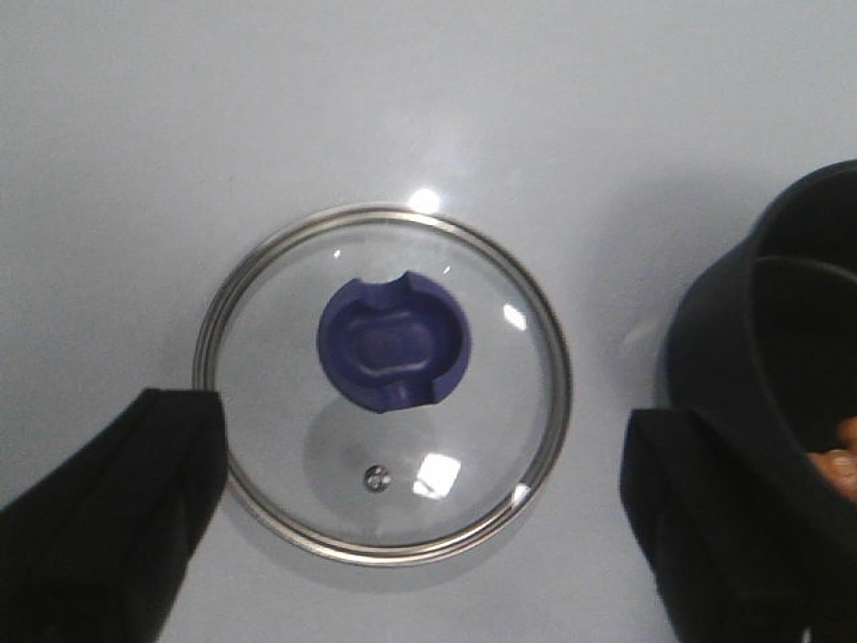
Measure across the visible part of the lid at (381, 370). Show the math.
True size ≈ 17.3 cm
Endpoints: (323, 213), (450, 553)
Size in pixels = √((450 - 323)² + (553 - 213)²) = 363 px
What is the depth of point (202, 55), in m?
0.366
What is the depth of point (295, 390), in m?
0.303
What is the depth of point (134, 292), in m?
0.312
